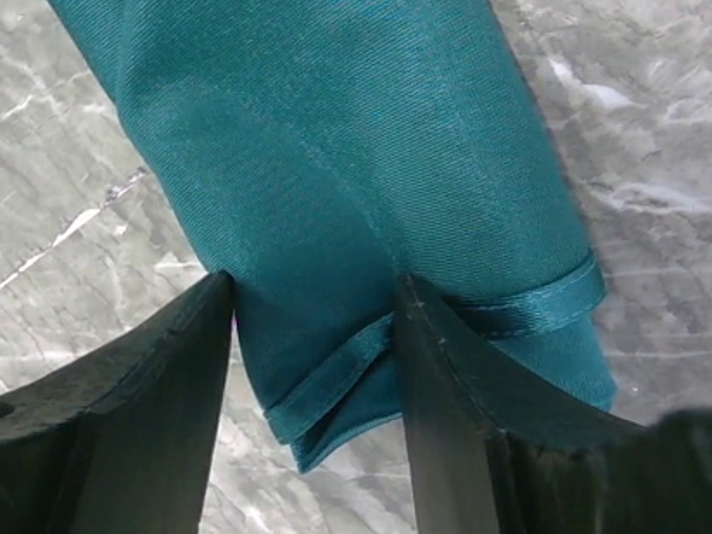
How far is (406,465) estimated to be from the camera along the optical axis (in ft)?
0.597

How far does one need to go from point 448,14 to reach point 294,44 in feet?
0.095

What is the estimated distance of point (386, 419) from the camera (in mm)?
157

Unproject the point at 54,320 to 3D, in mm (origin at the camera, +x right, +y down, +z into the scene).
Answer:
(-90, 16, 201)

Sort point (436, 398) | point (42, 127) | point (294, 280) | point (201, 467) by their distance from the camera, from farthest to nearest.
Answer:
point (42, 127) → point (294, 280) → point (201, 467) → point (436, 398)

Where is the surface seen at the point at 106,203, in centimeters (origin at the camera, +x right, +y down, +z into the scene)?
(-6.6, -1.7, 17.6)

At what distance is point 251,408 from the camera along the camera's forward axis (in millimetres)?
190

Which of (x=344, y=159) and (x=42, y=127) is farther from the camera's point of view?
(x=42, y=127)

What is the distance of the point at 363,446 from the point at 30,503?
0.434 ft

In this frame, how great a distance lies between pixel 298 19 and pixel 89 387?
0.246 ft

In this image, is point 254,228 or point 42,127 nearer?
point 254,228

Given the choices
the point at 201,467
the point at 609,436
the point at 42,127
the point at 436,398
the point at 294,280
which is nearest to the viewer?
the point at 609,436

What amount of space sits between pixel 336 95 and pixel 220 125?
24 mm

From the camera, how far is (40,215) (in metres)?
0.185

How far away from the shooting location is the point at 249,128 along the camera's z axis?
13.4cm

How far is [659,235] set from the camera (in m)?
0.137

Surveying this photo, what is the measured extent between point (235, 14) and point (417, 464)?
0.293ft

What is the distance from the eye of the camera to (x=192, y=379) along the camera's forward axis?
4.57 inches

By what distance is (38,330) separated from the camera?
0.672 feet

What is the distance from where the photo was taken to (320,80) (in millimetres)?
128

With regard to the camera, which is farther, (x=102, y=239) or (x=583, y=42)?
(x=102, y=239)

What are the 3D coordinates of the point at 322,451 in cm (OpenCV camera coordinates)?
(-0.8, 4.2, 15.9)

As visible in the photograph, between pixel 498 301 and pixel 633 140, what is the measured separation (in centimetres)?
4.0
